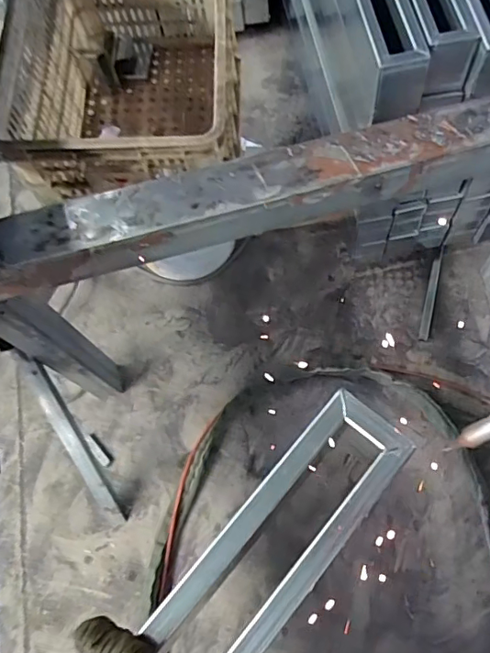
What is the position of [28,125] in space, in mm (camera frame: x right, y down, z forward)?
(-347, -325, 926)

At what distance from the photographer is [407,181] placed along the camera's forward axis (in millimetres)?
764

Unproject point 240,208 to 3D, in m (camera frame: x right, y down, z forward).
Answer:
(-0.003, -0.158, 0.730)

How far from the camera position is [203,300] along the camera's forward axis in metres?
1.40

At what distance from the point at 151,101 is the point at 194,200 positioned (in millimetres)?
522

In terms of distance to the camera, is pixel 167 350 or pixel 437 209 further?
pixel 167 350

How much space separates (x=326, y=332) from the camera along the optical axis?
133.2cm

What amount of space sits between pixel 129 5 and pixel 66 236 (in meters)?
0.65

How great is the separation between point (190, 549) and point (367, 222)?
2.739 ft

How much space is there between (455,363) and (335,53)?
2.874ft

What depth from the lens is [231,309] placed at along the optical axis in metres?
1.38

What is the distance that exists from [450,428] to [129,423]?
75.8cm

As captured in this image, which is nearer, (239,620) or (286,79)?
(239,620)

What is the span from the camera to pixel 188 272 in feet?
4.69

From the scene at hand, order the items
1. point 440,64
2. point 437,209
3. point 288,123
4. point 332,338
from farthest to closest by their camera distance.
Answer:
point 288,123, point 332,338, point 437,209, point 440,64

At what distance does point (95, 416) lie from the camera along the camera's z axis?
50.50 inches

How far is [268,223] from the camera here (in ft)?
2.57

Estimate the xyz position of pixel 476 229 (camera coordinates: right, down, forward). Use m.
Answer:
(0.586, -0.243, 1.290)

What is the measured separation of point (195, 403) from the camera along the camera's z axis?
1283 mm

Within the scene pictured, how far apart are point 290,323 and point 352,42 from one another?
745mm

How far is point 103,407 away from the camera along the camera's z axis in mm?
1290

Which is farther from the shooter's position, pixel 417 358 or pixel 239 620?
pixel 417 358

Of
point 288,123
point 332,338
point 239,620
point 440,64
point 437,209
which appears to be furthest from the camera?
point 288,123
